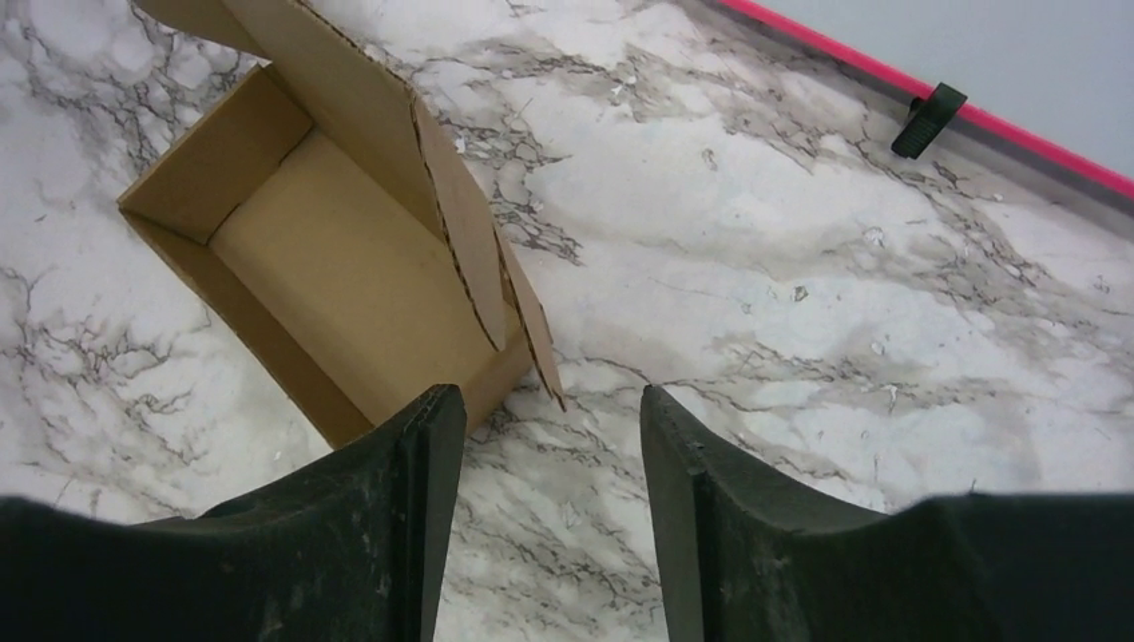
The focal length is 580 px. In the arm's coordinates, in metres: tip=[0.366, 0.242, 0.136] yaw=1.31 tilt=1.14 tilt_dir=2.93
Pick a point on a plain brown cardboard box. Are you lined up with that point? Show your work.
Plain brown cardboard box: at (309, 206)
Where the gripper would land if lowered straight down: (586, 435)
Error right in the picture ~ -0.143 m
Error up in the picture ~ 0.118 m
Picture right, in the arm's axes = (cos(yaw), sin(yaw)) = (cos(1.31), sin(1.31)) = (0.258, 0.966)
Picture up, in the arm's axes = (-sin(yaw), cos(yaw)) = (-0.966, 0.258)
Move = error right * picture right + error up * picture up = -0.143 * (0.258, 0.966) + 0.118 * (-0.966, 0.258) = (-0.151, -0.108) m
Goal = tip + move = (0.366, 0.242) + (-0.151, -0.108) = (0.215, 0.134) m
Distance to move = sqrt((-0.151)**2 + (-0.108)**2) = 0.186 m
Lined up (within 0.02 m)? 0.186 >= 0.02, so no
